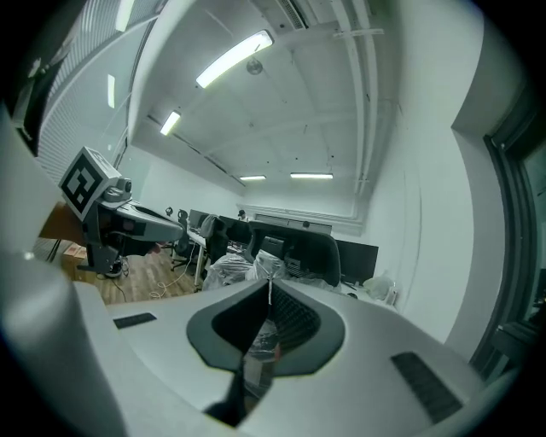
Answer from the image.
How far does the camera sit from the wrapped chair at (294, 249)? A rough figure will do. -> 34 centimeters
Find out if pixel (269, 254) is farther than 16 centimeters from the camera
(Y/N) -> Y
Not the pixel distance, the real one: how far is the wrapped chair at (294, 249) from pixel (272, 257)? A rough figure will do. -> 7 centimeters
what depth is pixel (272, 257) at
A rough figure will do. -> 32 centimeters
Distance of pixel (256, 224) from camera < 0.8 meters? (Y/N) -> Y
